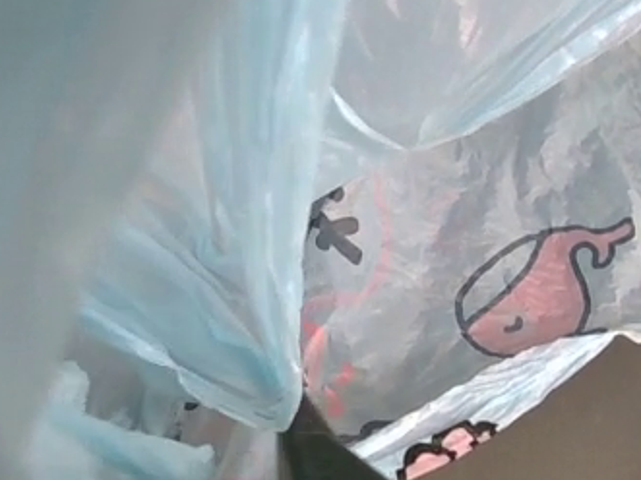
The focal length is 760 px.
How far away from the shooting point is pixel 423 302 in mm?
237

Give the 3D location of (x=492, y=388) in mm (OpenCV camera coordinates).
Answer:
(49, 43, 220)

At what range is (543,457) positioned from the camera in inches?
20.50

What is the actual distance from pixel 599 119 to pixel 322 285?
0.373 feet

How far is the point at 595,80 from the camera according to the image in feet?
0.879

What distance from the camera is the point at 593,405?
0.553m

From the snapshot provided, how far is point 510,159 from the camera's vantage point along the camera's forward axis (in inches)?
10.18

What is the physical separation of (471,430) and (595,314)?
5.9 centimetres

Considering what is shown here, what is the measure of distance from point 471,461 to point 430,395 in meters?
0.260

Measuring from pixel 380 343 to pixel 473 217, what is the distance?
0.177ft

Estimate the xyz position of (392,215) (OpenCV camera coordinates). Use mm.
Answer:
(22, -7, 244)

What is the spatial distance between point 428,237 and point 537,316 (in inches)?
1.64

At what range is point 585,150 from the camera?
10.40 inches

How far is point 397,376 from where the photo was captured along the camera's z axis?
0.735 feet

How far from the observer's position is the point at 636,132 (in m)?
0.267

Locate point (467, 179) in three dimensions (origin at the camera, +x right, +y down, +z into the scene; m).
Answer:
(0.047, -0.019, 0.254)

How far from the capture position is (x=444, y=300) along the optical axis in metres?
0.239
